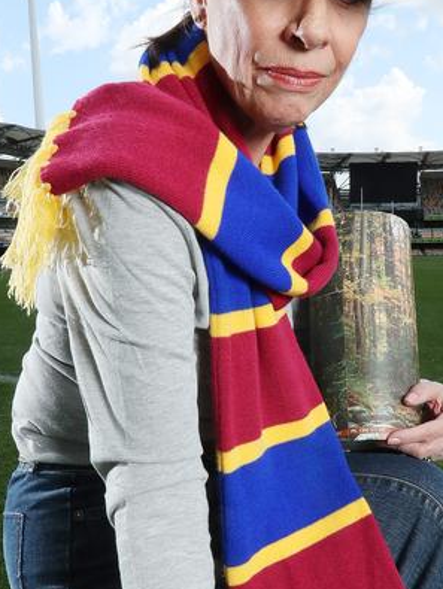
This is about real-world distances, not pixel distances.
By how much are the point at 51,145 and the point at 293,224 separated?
373 millimetres

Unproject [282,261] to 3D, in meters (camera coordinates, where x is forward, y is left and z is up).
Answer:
(1.12, -0.10, 0.05)

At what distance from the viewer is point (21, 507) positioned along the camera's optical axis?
1.32 metres

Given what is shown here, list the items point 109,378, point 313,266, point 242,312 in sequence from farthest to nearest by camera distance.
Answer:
point 313,266 → point 242,312 → point 109,378

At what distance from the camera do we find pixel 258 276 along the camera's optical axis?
1065mm

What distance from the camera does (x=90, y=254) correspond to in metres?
0.94

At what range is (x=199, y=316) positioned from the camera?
1034 mm

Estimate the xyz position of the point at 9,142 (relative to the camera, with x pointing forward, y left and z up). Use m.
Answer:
(44.51, 12.41, 8.74)

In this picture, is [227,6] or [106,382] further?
[227,6]

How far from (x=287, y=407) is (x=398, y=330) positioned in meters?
0.41

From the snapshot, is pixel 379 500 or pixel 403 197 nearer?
pixel 379 500

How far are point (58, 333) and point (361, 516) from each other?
1.84ft

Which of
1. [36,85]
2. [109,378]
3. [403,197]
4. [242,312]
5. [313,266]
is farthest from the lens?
[36,85]

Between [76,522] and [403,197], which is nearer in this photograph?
[76,522]

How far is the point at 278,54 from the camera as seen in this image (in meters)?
1.08

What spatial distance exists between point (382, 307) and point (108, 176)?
0.68 meters

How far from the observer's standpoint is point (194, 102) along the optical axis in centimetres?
113

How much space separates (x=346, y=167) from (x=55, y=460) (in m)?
52.1

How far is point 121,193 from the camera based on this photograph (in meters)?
0.95

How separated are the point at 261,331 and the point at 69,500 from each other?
48 centimetres

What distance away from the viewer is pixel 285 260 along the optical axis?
3.73 feet

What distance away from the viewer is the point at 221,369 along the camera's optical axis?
1.03 metres

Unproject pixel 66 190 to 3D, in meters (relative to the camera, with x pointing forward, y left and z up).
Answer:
(0.97, 0.20, 0.13)
